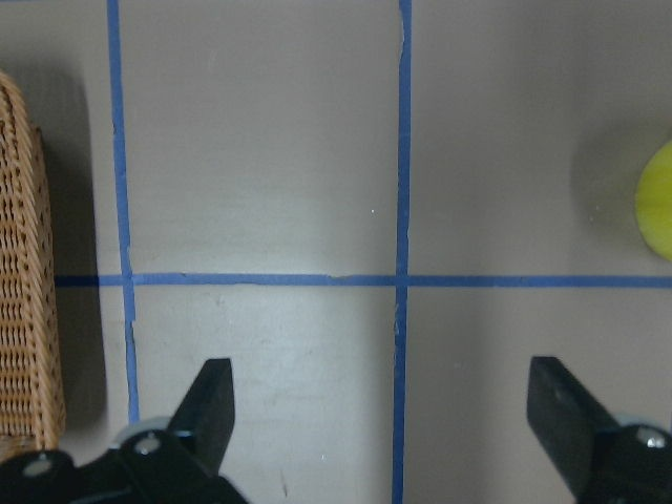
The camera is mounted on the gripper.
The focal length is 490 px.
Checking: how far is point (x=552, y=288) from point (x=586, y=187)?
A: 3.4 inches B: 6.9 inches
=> A
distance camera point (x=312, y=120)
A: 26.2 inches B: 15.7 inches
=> B
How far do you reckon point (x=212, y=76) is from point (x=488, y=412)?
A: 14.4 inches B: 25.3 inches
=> A
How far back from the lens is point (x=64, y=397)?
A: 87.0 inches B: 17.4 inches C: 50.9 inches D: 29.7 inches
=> B
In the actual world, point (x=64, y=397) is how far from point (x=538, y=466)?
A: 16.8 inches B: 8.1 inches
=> A
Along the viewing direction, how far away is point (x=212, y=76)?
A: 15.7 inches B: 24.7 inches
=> A
